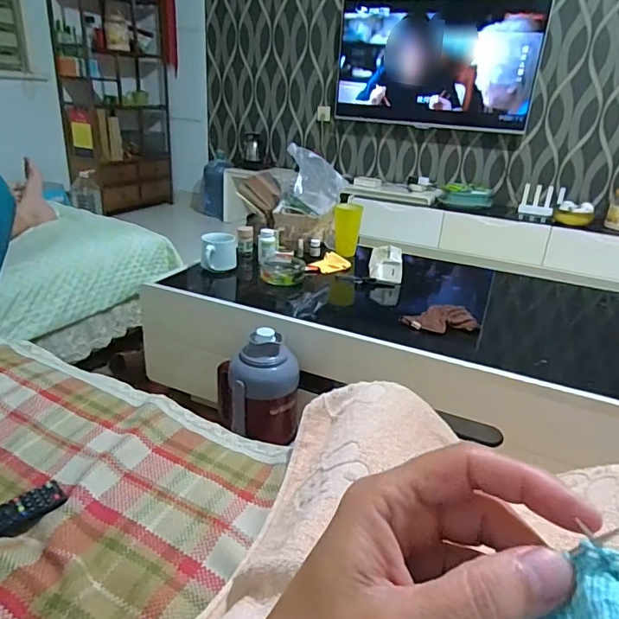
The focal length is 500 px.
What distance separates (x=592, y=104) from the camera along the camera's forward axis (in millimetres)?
2396

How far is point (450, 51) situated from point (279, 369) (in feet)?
7.130

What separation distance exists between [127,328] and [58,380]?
79.4 cm

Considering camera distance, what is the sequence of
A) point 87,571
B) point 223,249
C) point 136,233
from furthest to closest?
point 136,233 > point 223,249 > point 87,571

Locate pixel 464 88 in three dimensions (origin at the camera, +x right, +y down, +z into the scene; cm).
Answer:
(79.9, -113.8, 255.0)

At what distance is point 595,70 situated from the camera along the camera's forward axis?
2.334m

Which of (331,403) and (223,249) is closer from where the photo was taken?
(331,403)

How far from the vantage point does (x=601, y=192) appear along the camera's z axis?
2501 millimetres

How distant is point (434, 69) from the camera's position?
2.589 meters

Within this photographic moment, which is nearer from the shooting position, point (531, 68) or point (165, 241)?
point (165, 241)

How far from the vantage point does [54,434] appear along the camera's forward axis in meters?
0.690

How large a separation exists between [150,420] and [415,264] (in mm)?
2337

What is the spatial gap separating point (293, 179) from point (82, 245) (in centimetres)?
68.1

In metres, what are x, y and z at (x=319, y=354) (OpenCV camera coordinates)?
(0.023, 0.102, 1.133)

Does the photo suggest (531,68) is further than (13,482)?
Yes

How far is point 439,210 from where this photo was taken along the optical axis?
2640 mm

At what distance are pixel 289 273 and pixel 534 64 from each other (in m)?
1.891

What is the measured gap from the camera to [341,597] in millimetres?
159

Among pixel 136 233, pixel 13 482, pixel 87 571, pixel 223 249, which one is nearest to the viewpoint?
pixel 87 571

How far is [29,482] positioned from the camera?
63.3 centimetres

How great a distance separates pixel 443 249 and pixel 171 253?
1595 millimetres

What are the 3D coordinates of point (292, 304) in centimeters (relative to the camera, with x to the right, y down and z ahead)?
(-6.2, -1.7, 180.7)

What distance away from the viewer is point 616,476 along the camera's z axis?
0.562 meters
